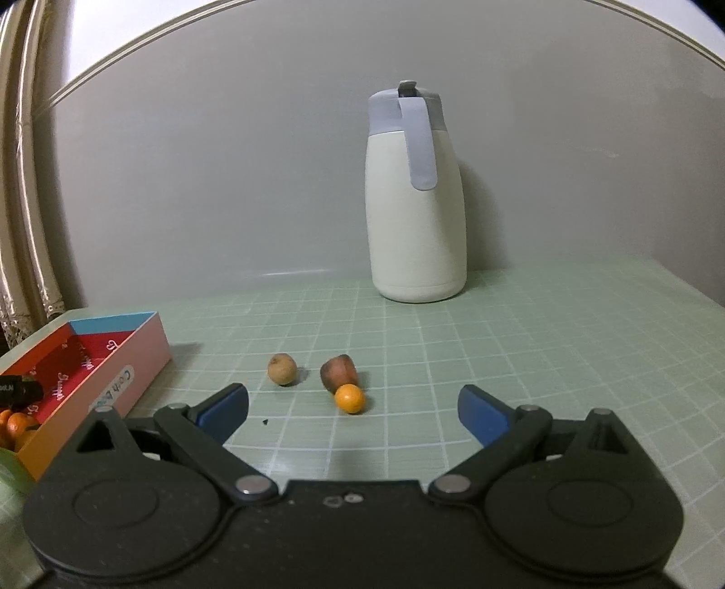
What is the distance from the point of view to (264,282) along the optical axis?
57.2 cm

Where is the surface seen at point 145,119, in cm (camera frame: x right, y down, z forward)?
(-39.5, -35.7, 47.8)

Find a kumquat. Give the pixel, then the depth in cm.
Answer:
[349,398], 23.5 cm

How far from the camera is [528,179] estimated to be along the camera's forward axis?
1.508 ft

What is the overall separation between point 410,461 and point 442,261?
263 mm

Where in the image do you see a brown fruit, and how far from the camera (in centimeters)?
(338, 372), 25.1 centimeters

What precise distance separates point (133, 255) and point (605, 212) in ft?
2.973

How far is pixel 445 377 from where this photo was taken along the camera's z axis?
271 millimetres

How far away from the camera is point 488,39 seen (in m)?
0.378

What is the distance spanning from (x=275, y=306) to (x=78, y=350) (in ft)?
0.966

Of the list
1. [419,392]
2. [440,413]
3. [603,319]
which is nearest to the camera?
[440,413]

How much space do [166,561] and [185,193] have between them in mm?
614

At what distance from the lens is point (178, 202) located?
0.534 metres

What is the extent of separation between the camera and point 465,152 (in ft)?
1.505

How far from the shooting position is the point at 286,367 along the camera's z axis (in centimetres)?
27.7

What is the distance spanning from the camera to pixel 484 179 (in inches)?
18.51

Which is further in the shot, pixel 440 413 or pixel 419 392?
pixel 419 392

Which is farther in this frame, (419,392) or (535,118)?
(535,118)

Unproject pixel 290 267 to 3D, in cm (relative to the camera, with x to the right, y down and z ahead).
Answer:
(-10.6, -6.8, 55.7)
